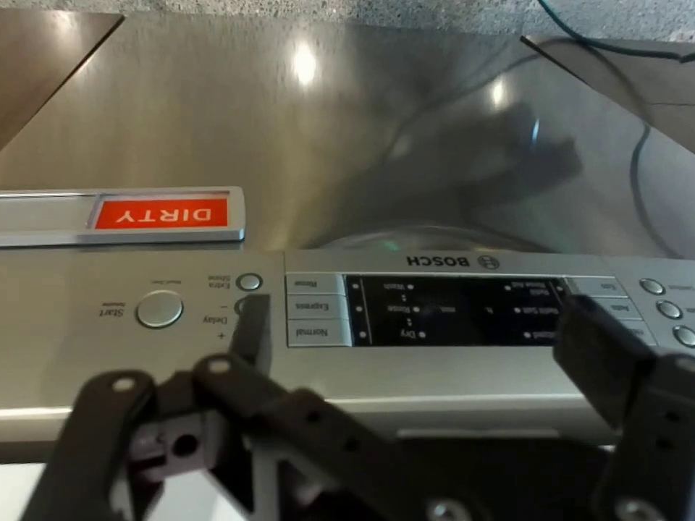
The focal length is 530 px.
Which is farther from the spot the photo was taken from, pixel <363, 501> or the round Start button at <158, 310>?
round Start button at <158, 310>
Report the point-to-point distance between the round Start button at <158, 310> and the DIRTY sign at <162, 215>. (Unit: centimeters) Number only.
9
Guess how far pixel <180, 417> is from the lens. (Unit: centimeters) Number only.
11
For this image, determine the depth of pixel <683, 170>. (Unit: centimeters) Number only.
48
